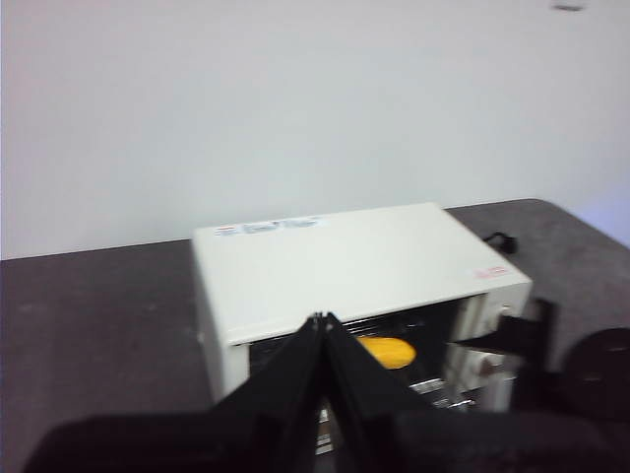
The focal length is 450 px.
What is the depth value of the spot at column 172, row 87? Report lengths in centimetres. Tell me briefly. About 74.2 cm from the camera.
Checking: how far is the corn @ column 387, row 351 from my camera right now? Report lengths in centimetres. Tell me briefly. Close to 52.6 cm.
Is the oven @ column 345, row 256 less than 37 cm from the camera? nope
If I drew a straight line from the corn @ column 387, row 351 to the oven @ column 345, row 256, how long would it be? Report lengths in centimetres. Tell me briefly. Looks like 12.2 cm.
How much farther away does the spot at column 428, row 168 sit than the spot at column 405, row 352? Report lengths in centimetres. Tell me briefly. Approximately 49.6 cm.
Compute the depth of the spot at column 284, row 418 in camera coordinates. Report lengths in centimetres. Tell me briefly. Looks like 7.6 cm.
What's the range from the camera to the spot at column 241, row 236? Report lengths in centimetres. Answer in a sentence. The camera is 55.4 cm from the spot at column 241, row 236.
What is the true 3D distance from the spot at column 241, row 236 to the spot at column 284, row 418? Report lengths in centimetres. Tell me briefly. Straight line: 48.8 cm.
